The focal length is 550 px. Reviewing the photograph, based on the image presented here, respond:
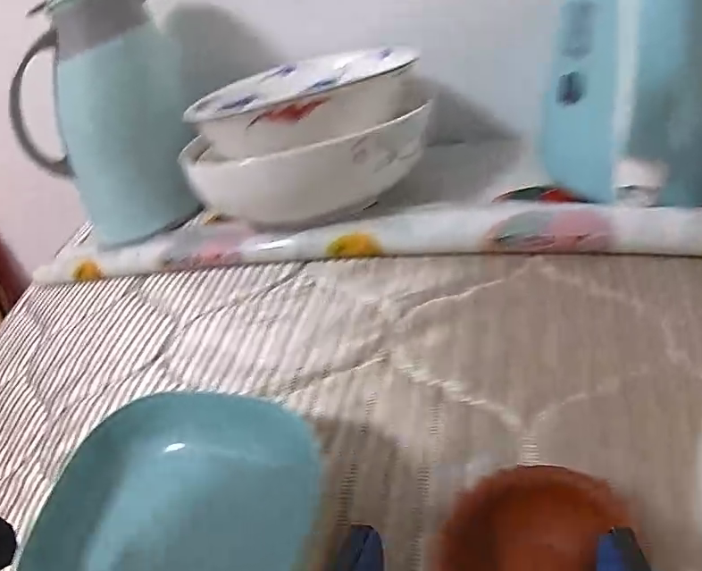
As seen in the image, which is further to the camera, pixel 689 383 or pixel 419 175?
pixel 419 175

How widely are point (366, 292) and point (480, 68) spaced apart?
25.4 centimetres

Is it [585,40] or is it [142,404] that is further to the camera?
[585,40]

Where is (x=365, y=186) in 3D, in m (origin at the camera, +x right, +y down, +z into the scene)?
(0.008, -0.066, 0.364)

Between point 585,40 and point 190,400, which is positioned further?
point 585,40

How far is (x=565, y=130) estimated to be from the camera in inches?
13.59

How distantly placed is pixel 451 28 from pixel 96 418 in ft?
1.330

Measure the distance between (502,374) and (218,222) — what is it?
11.48 inches

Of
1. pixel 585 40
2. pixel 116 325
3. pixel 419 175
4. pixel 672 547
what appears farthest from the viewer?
pixel 419 175

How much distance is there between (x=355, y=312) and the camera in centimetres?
32.5

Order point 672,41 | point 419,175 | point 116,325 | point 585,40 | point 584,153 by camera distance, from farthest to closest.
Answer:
point 419,175, point 116,325, point 584,153, point 585,40, point 672,41

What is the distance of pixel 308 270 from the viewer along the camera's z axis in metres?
0.371

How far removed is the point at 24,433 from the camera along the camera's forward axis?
0.325 m

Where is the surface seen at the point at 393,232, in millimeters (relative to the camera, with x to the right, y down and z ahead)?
(26, -33, 348)

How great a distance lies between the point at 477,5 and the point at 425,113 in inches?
5.74

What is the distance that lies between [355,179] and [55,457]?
258 mm

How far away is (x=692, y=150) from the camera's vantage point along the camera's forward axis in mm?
299

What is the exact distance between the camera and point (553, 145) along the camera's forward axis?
0.368m

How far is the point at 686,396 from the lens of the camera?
221 millimetres

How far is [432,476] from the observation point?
22.4 centimetres

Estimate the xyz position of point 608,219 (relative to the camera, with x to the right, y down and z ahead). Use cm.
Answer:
(15.1, -4.4, 30.4)

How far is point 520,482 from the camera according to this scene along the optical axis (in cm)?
18.2

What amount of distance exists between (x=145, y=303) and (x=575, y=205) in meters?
0.310
